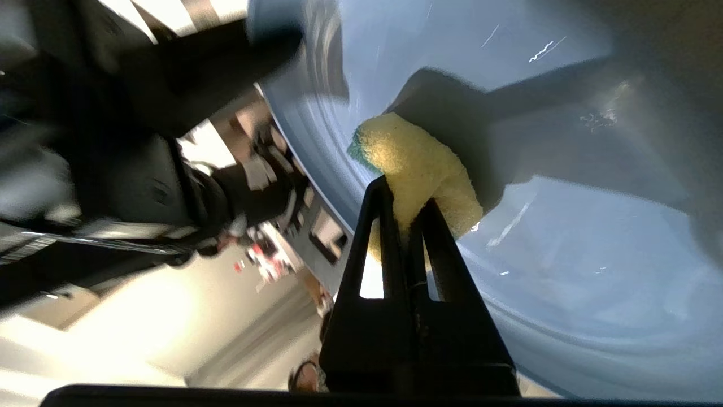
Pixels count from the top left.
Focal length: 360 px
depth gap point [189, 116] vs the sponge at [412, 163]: 2.7 cm.
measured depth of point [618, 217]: 10.7 cm.
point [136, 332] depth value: 351.7 cm.
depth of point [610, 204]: 10.7 cm.
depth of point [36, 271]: 28.3 cm.
